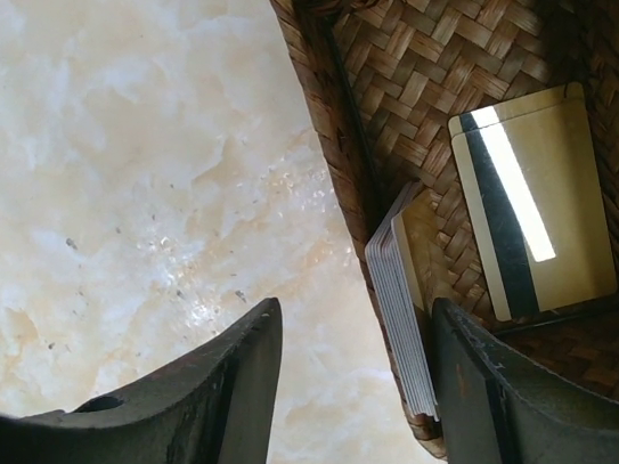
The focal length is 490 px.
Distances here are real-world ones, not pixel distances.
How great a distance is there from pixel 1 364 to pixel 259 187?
0.17 m

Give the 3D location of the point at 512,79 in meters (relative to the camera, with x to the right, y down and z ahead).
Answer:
(0.078, -0.059, 0.181)

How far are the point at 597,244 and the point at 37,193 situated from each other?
0.816 feet

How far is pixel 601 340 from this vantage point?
0.18 m

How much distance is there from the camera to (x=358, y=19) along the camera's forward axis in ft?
0.61

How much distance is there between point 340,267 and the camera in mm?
225

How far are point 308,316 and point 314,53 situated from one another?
0.13 meters

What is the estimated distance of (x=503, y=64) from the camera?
0.18 m

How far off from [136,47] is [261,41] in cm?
5.3

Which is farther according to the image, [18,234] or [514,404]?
[18,234]

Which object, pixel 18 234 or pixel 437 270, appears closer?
pixel 437 270

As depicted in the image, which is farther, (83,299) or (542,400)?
(83,299)

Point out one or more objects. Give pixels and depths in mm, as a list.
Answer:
- gold card [537, 201]: 188 mm

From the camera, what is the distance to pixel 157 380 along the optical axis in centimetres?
8.8

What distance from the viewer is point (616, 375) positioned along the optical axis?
6.22 inches

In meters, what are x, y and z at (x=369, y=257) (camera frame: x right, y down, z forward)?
(0.016, 0.007, 0.129)

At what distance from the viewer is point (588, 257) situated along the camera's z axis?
189mm

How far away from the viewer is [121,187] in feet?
0.77
